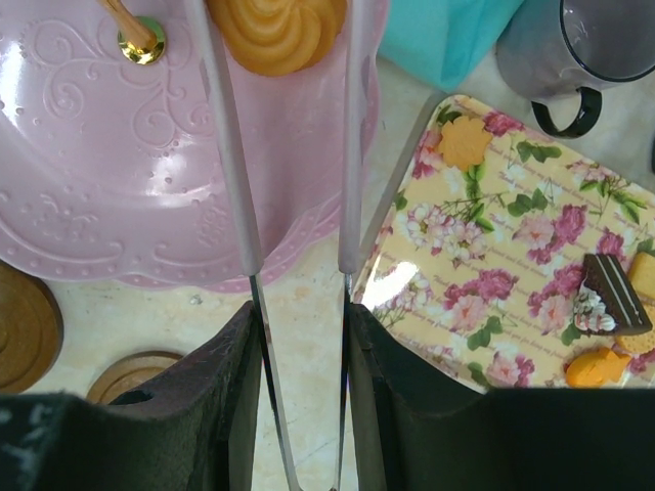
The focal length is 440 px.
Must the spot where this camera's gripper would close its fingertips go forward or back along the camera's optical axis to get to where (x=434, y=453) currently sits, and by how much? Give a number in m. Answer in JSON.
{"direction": "back", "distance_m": 0.099}

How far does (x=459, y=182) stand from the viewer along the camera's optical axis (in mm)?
369

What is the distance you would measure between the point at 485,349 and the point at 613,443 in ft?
1.27

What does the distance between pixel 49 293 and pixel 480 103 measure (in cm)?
36.7

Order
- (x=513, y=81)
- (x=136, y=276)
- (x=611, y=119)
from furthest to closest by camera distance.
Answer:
1. (x=611, y=119)
2. (x=513, y=81)
3. (x=136, y=276)

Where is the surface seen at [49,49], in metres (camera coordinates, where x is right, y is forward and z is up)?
(-0.086, 0.134, 0.060)

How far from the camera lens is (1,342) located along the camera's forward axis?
1.075ft

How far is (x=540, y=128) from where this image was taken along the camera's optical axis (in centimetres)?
34.3

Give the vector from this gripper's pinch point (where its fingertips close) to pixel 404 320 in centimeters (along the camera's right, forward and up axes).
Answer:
(7.2, 22.9, -4.3)

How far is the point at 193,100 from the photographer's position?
14.1 cm

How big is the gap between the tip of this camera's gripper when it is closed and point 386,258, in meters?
0.23

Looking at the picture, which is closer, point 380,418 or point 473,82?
point 380,418

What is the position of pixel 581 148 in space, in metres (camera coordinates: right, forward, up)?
(0.222, 0.387, 0.084)

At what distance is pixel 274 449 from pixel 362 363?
32.8cm

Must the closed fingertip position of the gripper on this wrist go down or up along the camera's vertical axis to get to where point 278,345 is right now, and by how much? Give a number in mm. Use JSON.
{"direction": "down", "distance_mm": 62}

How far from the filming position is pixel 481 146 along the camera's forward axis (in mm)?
356

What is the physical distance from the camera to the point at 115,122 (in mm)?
140

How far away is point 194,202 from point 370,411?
3.87 inches

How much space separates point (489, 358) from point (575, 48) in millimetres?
270

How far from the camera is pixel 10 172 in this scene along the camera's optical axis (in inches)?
5.33

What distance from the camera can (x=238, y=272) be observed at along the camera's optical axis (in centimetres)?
14.3

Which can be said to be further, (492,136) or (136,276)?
(492,136)

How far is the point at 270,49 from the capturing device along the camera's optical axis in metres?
0.13

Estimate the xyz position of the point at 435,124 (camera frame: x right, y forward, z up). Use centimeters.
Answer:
(8.7, 35.9, 9.8)

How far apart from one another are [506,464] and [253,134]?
0.444 ft

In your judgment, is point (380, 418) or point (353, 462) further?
point (353, 462)

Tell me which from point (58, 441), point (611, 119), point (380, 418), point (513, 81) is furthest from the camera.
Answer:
point (611, 119)
